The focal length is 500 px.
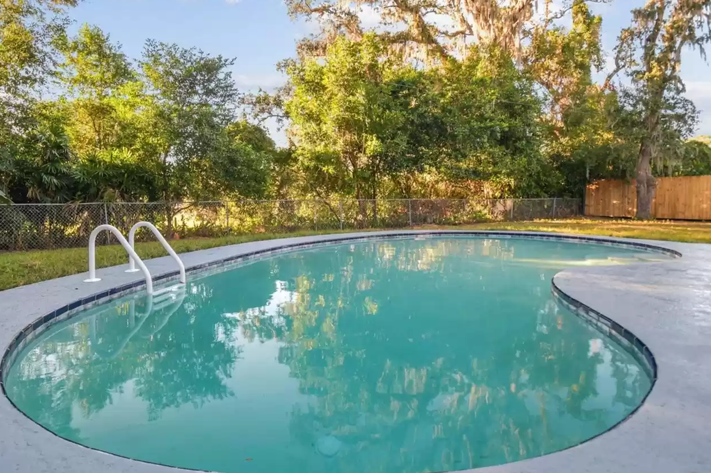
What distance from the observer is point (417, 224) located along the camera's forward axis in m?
16.9

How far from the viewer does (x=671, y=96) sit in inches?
661

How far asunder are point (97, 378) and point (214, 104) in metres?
10.2

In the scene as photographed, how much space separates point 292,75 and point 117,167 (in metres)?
6.79

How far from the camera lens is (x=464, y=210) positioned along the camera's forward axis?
18.1 m

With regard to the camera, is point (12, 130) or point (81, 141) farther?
point (81, 141)

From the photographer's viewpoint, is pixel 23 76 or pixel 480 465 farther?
pixel 23 76

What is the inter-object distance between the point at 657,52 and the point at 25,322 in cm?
1947

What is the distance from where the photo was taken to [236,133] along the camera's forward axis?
601 inches

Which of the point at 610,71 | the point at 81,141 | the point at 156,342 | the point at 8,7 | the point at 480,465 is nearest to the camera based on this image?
the point at 480,465

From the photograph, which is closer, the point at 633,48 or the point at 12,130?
the point at 12,130

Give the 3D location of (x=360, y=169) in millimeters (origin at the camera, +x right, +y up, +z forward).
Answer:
(153, 2123, 15596)

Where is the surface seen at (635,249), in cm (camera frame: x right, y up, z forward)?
(607, -27, 1087)

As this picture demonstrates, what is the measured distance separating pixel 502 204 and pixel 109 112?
1328 cm

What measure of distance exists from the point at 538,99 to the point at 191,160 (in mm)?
11677

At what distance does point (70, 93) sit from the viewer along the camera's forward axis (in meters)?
12.9

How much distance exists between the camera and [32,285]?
6056 millimetres

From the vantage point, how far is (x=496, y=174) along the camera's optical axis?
55.6 feet

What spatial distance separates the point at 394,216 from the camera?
646 inches

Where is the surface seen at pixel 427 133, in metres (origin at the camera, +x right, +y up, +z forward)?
(2.30, 3.30, 15.90)

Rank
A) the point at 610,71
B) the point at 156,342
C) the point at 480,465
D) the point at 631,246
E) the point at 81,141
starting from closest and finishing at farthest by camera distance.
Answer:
the point at 480,465
the point at 156,342
the point at 631,246
the point at 81,141
the point at 610,71

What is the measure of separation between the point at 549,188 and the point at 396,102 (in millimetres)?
8878

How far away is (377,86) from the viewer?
15054 mm
